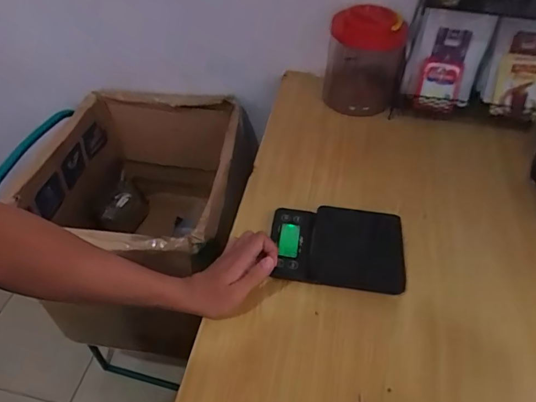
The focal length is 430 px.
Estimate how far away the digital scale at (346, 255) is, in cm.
62.9
